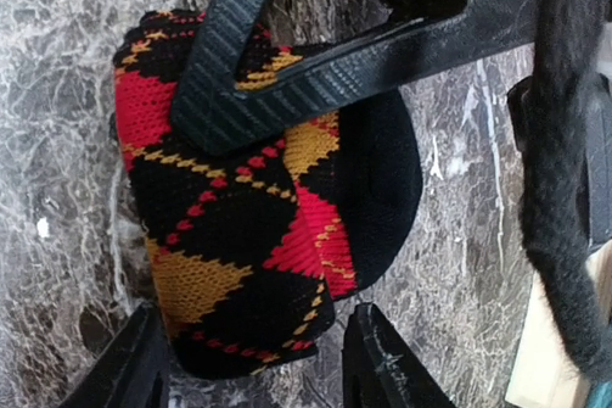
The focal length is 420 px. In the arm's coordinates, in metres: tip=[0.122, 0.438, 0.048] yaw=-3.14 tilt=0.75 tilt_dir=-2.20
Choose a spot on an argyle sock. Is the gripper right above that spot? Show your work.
Argyle sock: pixel (270, 230)
Going straight down, the gripper lands at: (240, 315)
Offset right in the picture ~ 0.007 m
Offset up in the picture ~ 0.018 m
Picture right, in the arm's axes = (cos(yaw), sin(yaw)) = (cos(-3.14), sin(-3.14)) = (-1.000, -0.002)
Picture up, in the arm's axes = (-sin(yaw), cos(yaw)) = (0.002, -1.000)
Move = offset right * picture right + offset up * picture up = 0.007 * (-1.000, -0.002) + 0.018 * (0.002, -1.000) = (-0.007, -0.018) m
New position = tip + move = (0.122, 0.438) + (-0.007, -0.018) = (0.115, 0.420) m
Distance to move = sqrt((-0.007)**2 + (-0.018)**2) = 0.019 m
Lined up (within 0.02 m)? 0.019 < 0.02, so yes
